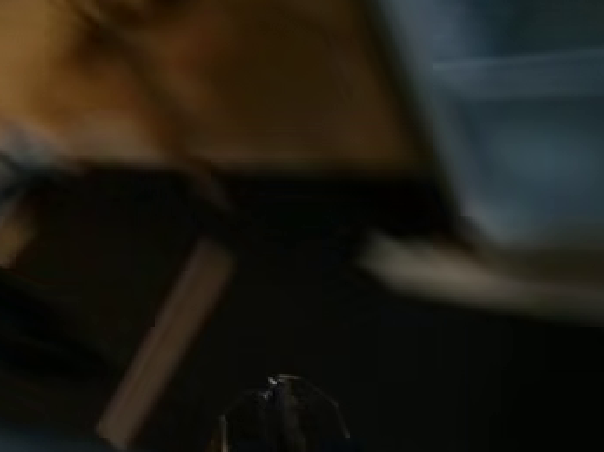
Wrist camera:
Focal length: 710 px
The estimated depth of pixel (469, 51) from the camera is 732 mm.
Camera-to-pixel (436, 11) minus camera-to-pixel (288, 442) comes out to 632 mm.
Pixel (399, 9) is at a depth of 715 mm.
